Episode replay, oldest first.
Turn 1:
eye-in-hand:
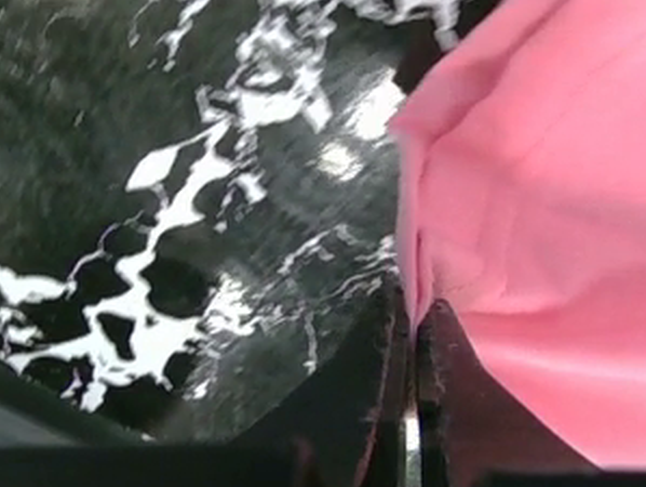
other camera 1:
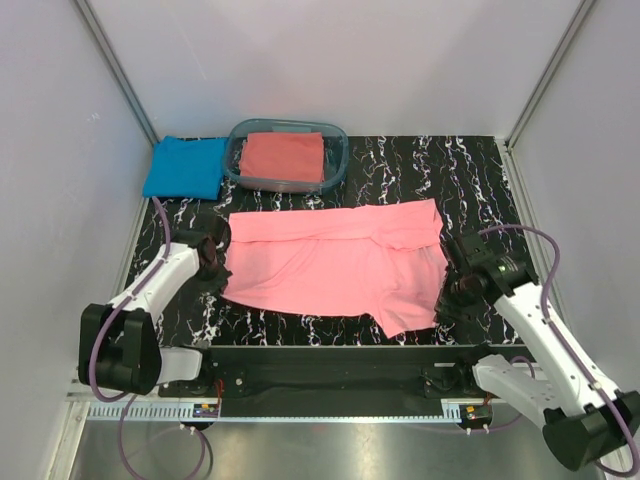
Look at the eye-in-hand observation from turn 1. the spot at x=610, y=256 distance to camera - 0.191 m
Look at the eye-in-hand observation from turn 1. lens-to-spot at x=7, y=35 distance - 0.186 m
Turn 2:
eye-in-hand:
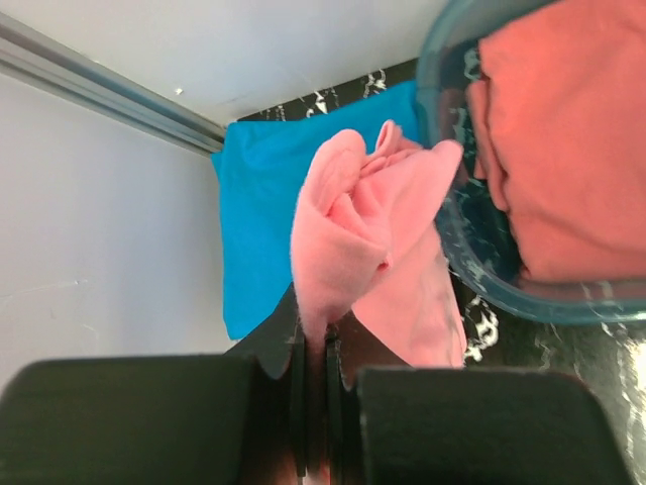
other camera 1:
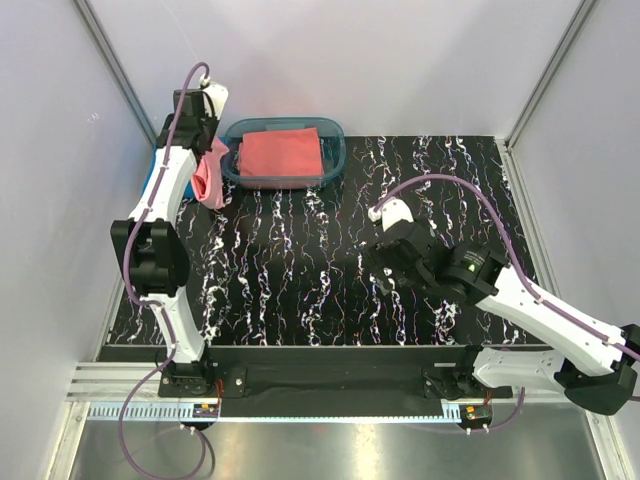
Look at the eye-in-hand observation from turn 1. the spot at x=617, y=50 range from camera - 0.165 m
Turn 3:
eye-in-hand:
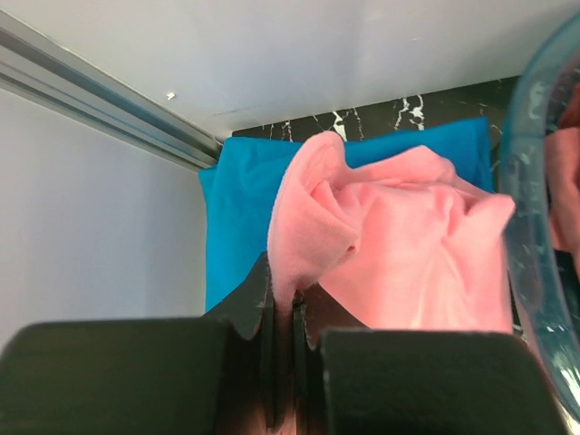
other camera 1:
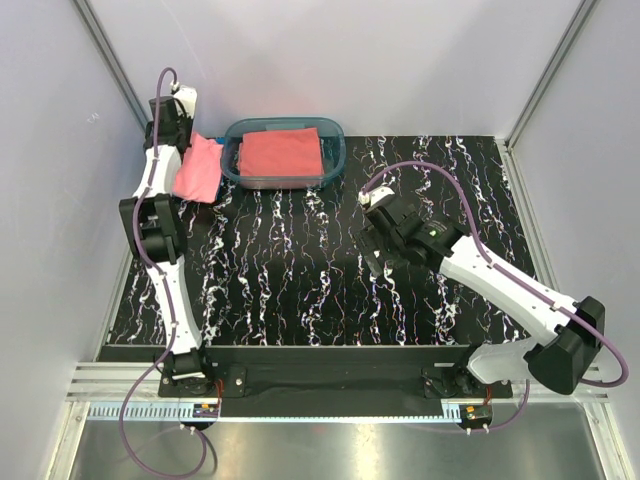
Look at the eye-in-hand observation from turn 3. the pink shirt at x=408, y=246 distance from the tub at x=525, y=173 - 0.074 m
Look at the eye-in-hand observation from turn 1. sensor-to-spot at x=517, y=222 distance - 0.189 m
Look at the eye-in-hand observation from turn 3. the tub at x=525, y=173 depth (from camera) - 0.185 m
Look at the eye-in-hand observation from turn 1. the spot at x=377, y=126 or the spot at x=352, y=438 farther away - the spot at x=377, y=126
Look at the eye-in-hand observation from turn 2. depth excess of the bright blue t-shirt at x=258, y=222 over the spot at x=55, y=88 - 0.095 m
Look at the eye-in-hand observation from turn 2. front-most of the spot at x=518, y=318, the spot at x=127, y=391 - the spot at x=127, y=391
